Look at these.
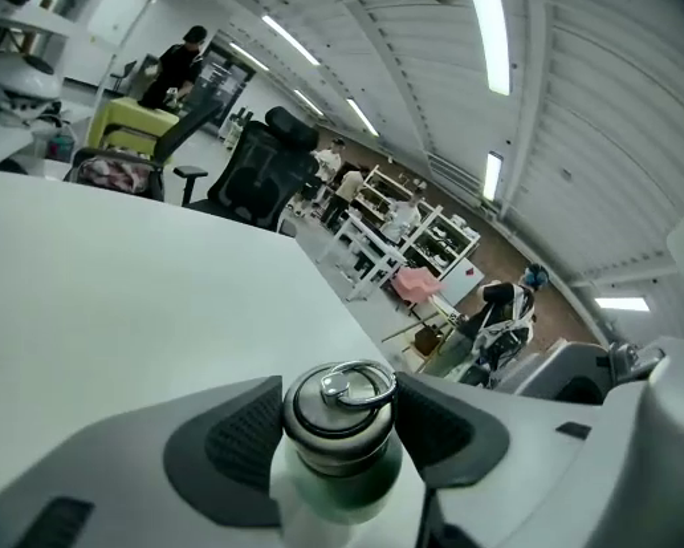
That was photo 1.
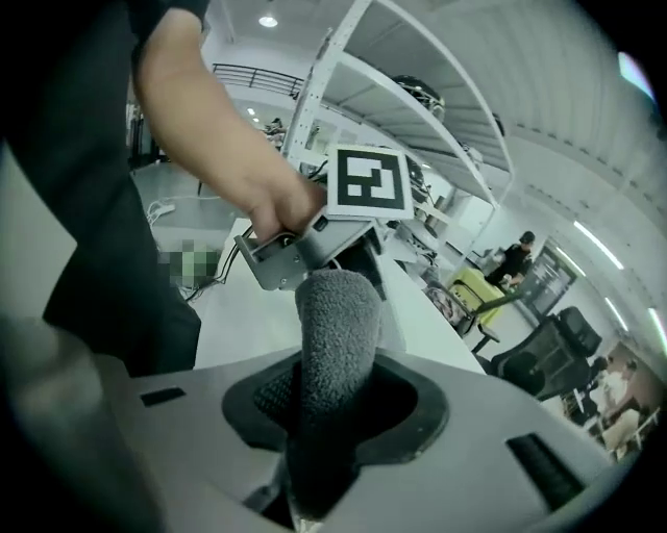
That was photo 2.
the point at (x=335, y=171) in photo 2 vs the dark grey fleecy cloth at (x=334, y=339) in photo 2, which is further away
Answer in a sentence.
For the point at (x=335, y=171) in photo 2 versus the dark grey fleecy cloth at (x=334, y=339) in photo 2, the deeper object is the point at (x=335, y=171) in photo 2.
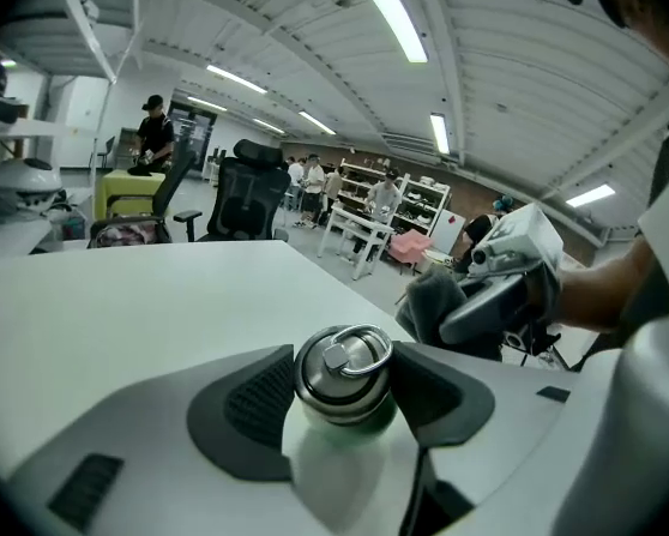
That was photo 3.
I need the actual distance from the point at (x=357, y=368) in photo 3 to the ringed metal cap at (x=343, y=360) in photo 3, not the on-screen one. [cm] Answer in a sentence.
The ringed metal cap at (x=343, y=360) in photo 3 lies at a distance from the point at (x=357, y=368) in photo 3 of about 0.9 cm.
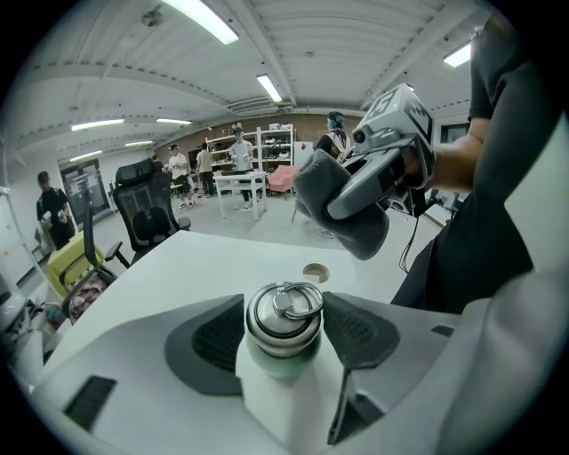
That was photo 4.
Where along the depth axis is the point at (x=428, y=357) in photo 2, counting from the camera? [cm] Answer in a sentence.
Looking through the camera, the point at (x=428, y=357) in photo 2 is about 29.9 cm away.
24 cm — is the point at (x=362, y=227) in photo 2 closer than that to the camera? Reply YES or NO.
YES
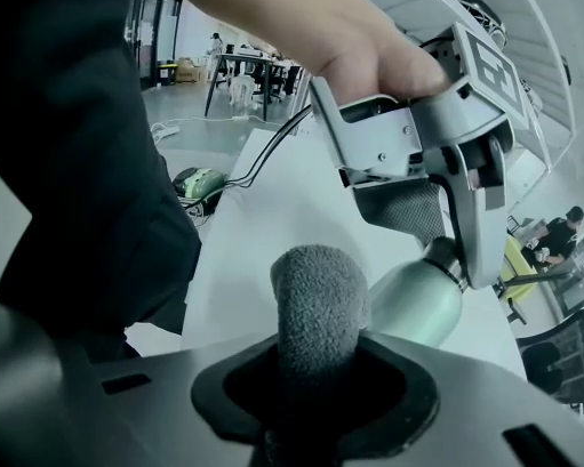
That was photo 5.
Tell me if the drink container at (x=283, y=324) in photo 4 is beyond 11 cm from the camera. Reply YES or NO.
NO
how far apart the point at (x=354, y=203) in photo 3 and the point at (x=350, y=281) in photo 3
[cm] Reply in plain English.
Straight-line distance, the point at (x=354, y=203) in photo 3 to the point at (x=350, y=281) in photo 3: 294.5 cm.
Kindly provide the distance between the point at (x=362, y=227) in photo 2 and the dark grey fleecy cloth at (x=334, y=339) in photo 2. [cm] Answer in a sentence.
The vector from the point at (x=362, y=227) in photo 2 to the dark grey fleecy cloth at (x=334, y=339) in photo 2 has a length of 7.7 cm.
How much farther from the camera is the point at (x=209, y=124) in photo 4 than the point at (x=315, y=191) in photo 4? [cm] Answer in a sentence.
Behind the point at (x=315, y=191) in photo 4, at a greater camera distance, sits the point at (x=209, y=124) in photo 4, by 355.9 cm.
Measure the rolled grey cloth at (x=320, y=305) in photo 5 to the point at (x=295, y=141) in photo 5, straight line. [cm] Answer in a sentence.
The point at (x=295, y=141) in photo 5 lies at a distance from the rolled grey cloth at (x=320, y=305) in photo 5 of about 49.9 cm.
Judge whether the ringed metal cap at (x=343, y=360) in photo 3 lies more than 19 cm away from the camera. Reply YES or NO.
NO
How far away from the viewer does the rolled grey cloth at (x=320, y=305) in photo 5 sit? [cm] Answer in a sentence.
The rolled grey cloth at (x=320, y=305) in photo 5 is at a depth of 6.6 cm.
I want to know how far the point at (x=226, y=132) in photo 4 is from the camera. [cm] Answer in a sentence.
The distance from the camera to the point at (x=226, y=132) in photo 4 is 367.7 cm.
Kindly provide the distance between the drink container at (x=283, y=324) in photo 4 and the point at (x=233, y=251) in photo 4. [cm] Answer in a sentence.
Taking depth into account, the drink container at (x=283, y=324) in photo 4 and the point at (x=233, y=251) in photo 4 are 31.1 cm apart.
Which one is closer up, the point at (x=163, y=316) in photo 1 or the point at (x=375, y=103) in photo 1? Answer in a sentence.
Of the point at (x=375, y=103) in photo 1 and the point at (x=163, y=316) in photo 1, the one nearer the lens is the point at (x=163, y=316) in photo 1.
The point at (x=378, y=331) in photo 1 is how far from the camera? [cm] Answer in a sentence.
The point at (x=378, y=331) in photo 1 lies at roughly 229.9 cm from the camera.
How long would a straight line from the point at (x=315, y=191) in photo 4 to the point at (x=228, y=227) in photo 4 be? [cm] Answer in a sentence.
The real-world distance between the point at (x=315, y=191) in photo 4 and the point at (x=228, y=227) in photo 4 is approximately 224.9 cm.
